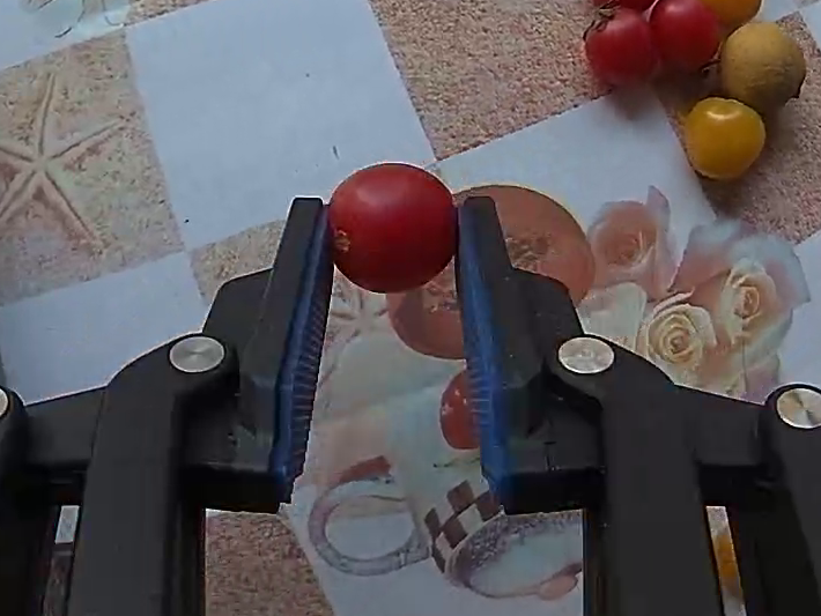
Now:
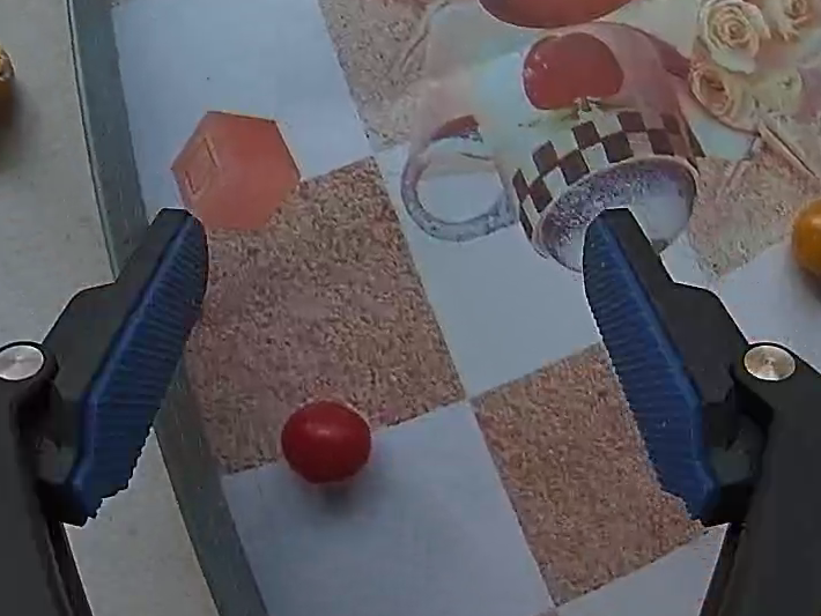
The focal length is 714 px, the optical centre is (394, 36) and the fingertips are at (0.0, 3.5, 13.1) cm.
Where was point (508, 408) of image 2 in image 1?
out of view
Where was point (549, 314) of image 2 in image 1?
out of view
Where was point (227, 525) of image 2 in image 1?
out of view
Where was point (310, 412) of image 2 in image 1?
out of view
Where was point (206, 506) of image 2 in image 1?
out of view
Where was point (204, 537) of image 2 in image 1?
out of view
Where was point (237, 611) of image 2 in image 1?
out of view
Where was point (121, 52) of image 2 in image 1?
[6, 361]
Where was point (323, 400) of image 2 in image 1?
out of view
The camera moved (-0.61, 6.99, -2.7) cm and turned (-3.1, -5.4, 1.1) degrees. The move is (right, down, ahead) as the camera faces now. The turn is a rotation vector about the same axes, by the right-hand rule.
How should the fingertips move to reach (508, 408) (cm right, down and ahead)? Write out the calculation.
In image 1: out of view, so can't triangulate
Estimated depth: about 15.0 cm
Right of the camera: about 2.7 cm
Down from the camera: about 8.7 cm
Offset = (right, down, depth) - fingertips = (2.7, 8.7, 15.0) - (0.0, 3.5, 13.1) = (2.7, 5.2, 1.9) cm
Between the fingers? no
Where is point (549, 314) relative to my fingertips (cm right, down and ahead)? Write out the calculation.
In image 1: out of view, so can't triangulate
Estimated depth: about 15.9 cm
Right of the camera: about 3.7 cm
Down from the camera: about 6.7 cm
Offset = (right, down, depth) - fingertips = (3.7, 6.7, 15.9) - (0.0, 3.5, 13.1) = (3.7, 3.2, 2.8) cm
Between the fingers? no
